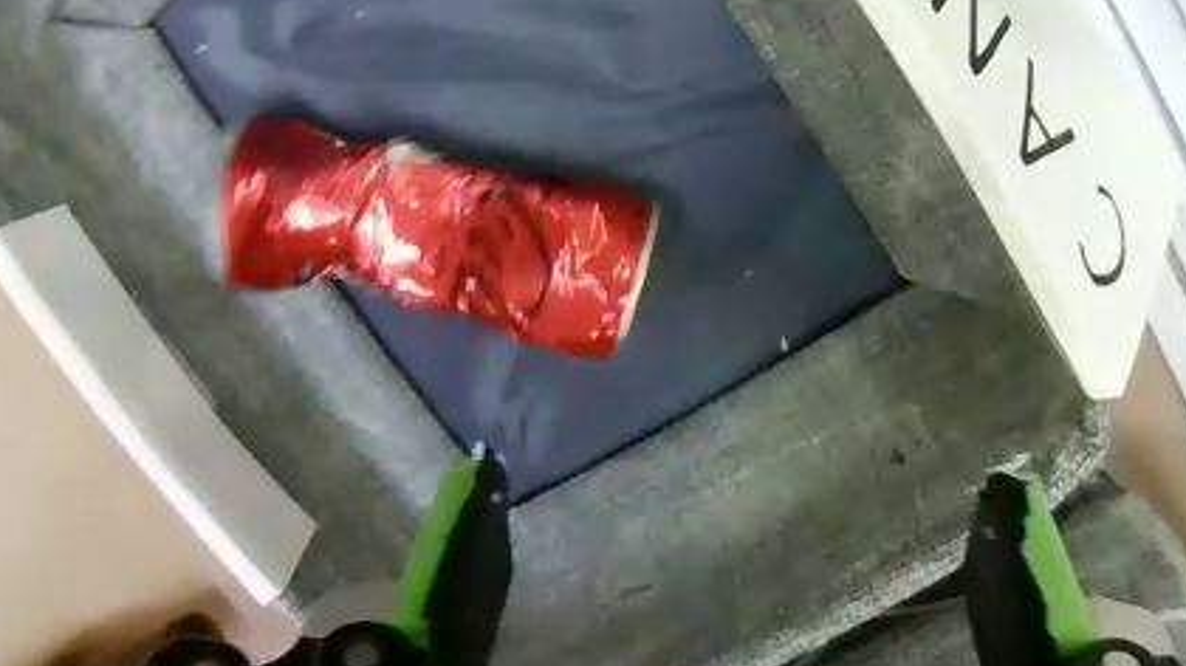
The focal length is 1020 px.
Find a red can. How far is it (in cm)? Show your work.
Position in the image: (441, 235)
Edges: (224, 195), (645, 279)
Size in the image = sqrt((645 - 224)^2 + (279 - 195)^2) = 429 px
Real size ≈ 12.2 cm
Distance from the camera = focal length * real size / size in the image = 1020 * 12.2 / 429 = 29.0 cm
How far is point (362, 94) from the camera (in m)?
0.319
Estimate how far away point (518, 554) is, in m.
0.347
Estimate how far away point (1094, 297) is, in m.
0.234
